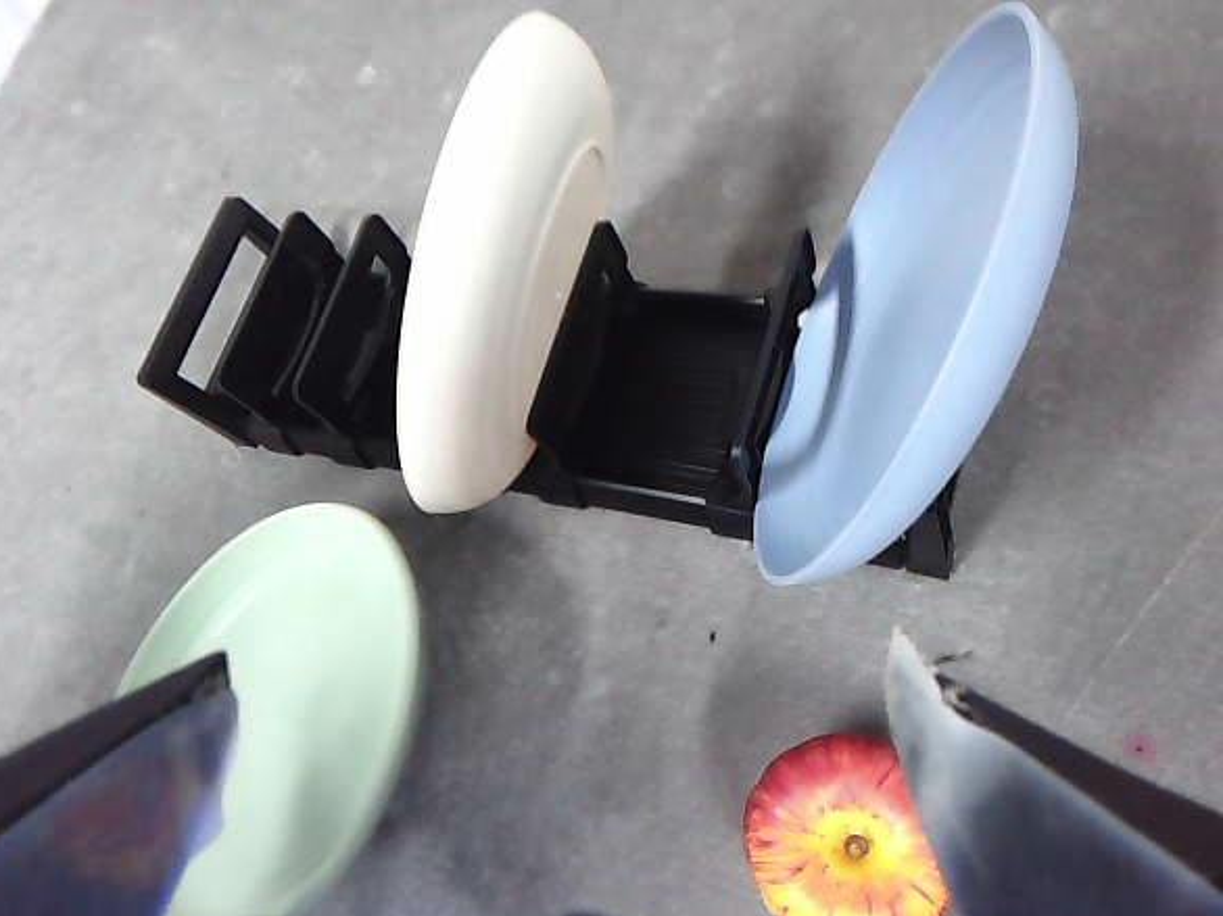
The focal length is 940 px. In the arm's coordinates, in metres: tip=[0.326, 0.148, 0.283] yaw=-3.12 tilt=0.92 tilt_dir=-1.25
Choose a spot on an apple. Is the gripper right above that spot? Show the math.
Apple: at (846, 846)
Spot straight below the gripper: (793, 861)
Offset right in the image: about 0.017 m
Offset up in the image: about 0.005 m
Image right, in the arm's axes = (cos(yaw), sin(yaw)) = (cos(-3.12), sin(-3.12)) = (-1.000, -0.022)
Image up, in the arm's axes = (-sin(yaw), cos(yaw)) = (0.022, -1.000)
Move = offset right * image right + offset up * image up = 0.017 * (-1.000, -0.022) + 0.005 * (0.022, -1.000) = (-0.017, -0.005) m
Target = tip + move = (0.326, 0.148) + (-0.017, -0.005) = (0.309, 0.143) m
Length of the move = sqrt((-0.017)^2 + (-0.005)^2) = 0.018 m
Lined up (within 0.02 m)? 0.018 < 0.02, so yes
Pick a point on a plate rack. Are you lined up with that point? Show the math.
Plate rack: at (660, 384)
Spot straight below the gripper: (793, 861)
Offset right in the image: about -0.046 m
Offset up in the image: about 0.222 m
Image right, in the arm's axes = (cos(yaw), sin(yaw)) = (cos(-3.12), sin(-3.12)) = (-1.000, -0.022)
Image up, in the arm's axes = (-sin(yaw), cos(yaw)) = (0.022, -1.000)
Move = offset right * image right + offset up * image up = -0.046 * (-1.000, -0.022) + 0.222 * (0.022, -1.000) = (0.051, -0.221) m
Target = tip + move = (0.326, 0.148) + (0.051, -0.221) = (0.377, -0.073) m
Length of the move = sqrt(0.051^2 + (-0.221)^2) = 0.227 m
Lined up (within 0.02 m)? 0.227 >= 0.02, so no
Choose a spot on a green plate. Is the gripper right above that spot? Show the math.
Green plate: at (295, 691)
Spot straight below the gripper: (793, 861)
Offset right in the image: about -0.232 m
Offset up in the image: about 0.089 m
Image right, in the arm's axes = (cos(yaw), sin(yaw)) = (cos(-3.12), sin(-3.12)) = (-1.000, -0.022)
Image up, in the arm's axes = (-sin(yaw), cos(yaw)) = (0.022, -1.000)
Move = offset right * image right + offset up * image up = -0.232 * (-1.000, -0.022) + 0.089 * (0.022, -1.000) = (0.234, -0.084) m
Target = tip + move = (0.326, 0.148) + (0.234, -0.084) = (0.560, 0.064) m
Length of the move = sqrt(0.234^2 + (-0.084)^2) = 0.249 m
Lined up (within 0.02 m)? 0.249 >= 0.02, so no
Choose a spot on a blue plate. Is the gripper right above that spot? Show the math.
Blue plate: at (921, 314)
Spot straight below the gripper: (793, 861)
Offset right in the image: about 0.069 m
Offset up in the image: about 0.185 m
Image right, in the arm's axes = (cos(yaw), sin(yaw)) = (cos(-3.12), sin(-3.12)) = (-1.000, -0.022)
Image up, in the arm's axes = (-sin(yaw), cos(yaw)) = (0.022, -1.000)
Move = offset right * image right + offset up * image up = 0.069 * (-1.000, -0.022) + 0.185 * (0.022, -1.000) = (-0.065, -0.187) m
Target = tip + move = (0.326, 0.148) + (-0.065, -0.187) = (0.261, -0.039) m
Length of the move = sqrt((-0.065)^2 + (-0.187)^2) = 0.198 m
Lined up (within 0.02 m)? 0.198 >= 0.02, so no
